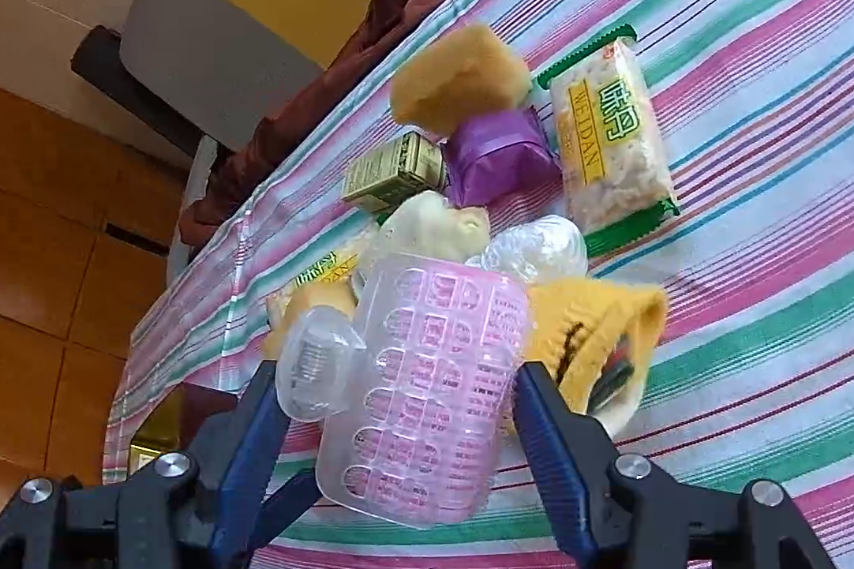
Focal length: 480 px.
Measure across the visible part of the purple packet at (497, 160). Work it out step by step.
Actual size ≈ 4.5 cm
Edges: (486, 114), (506, 197)
Apparent size = √((506 − 486)² + (197 − 114)²) = 85 px
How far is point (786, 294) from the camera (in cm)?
12.6
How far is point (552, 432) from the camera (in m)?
0.089
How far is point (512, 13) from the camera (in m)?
0.306
